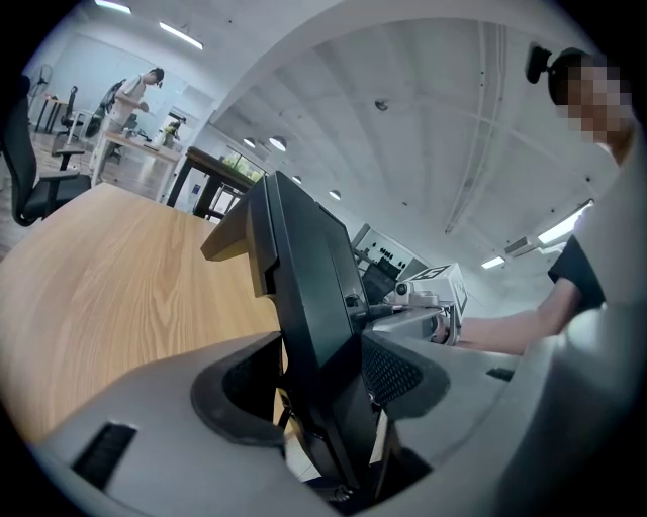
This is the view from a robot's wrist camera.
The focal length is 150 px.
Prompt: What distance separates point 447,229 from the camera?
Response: 13.9ft

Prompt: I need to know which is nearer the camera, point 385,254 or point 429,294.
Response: Point 429,294

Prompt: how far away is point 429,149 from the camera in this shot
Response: 7.8ft

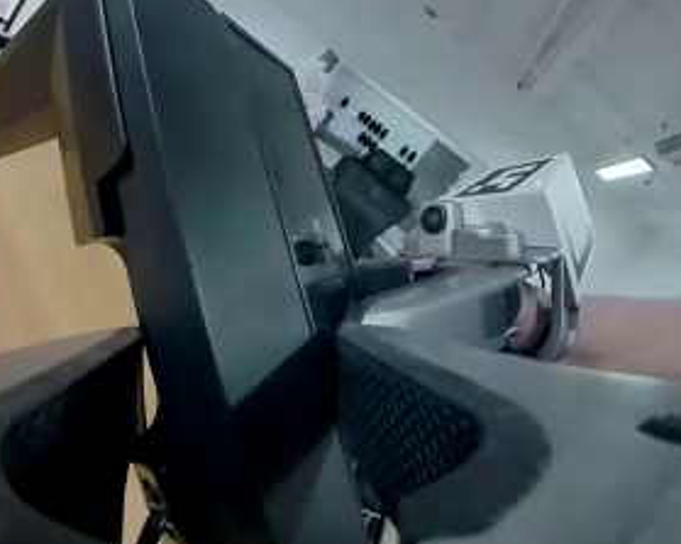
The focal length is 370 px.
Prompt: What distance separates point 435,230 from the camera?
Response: 0.7ft

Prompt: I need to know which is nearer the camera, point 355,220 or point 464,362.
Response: Point 464,362

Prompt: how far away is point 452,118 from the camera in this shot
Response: 19.2ft

